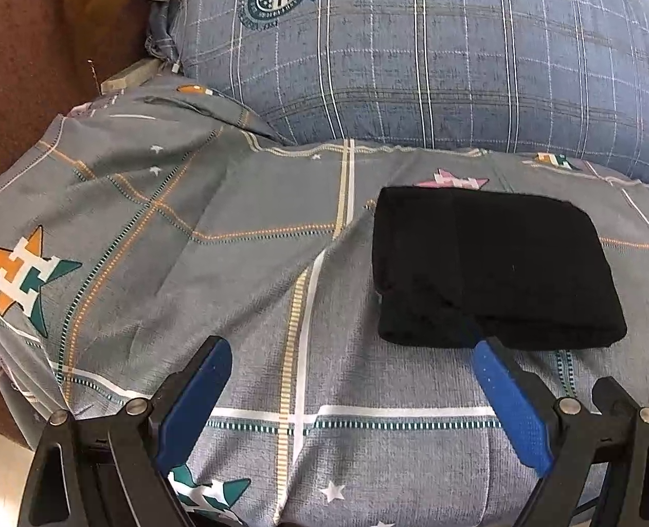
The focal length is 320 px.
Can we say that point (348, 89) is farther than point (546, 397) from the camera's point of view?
Yes

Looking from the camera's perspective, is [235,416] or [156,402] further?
[235,416]

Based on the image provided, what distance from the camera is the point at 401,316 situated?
205 millimetres

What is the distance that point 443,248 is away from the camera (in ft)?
0.69

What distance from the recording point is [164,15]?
45.4 cm

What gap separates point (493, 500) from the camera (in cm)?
14.6

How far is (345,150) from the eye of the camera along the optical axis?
468 millimetres

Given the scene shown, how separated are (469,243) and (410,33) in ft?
1.31

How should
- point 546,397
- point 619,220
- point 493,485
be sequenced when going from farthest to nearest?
point 619,220 → point 493,485 → point 546,397

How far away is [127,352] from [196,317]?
0.08 m

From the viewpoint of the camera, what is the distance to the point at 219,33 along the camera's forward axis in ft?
1.43

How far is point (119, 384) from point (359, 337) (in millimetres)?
213

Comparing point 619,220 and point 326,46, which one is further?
point 326,46

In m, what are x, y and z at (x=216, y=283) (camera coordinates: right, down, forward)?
(-0.103, 0.019, 0.289)

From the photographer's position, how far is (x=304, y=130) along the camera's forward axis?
512 mm

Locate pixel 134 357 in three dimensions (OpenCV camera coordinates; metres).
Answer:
(-0.170, 0.084, 0.236)

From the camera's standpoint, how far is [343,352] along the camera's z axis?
0.747 feet

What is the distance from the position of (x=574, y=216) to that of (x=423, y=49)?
0.36 meters

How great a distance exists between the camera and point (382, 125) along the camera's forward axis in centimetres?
48.4

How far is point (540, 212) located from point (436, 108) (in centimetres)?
30.3

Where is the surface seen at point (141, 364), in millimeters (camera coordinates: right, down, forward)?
(-160, 88, 230)

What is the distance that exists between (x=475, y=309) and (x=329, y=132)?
424mm

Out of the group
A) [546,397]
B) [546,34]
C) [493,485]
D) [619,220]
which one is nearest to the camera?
[546,397]
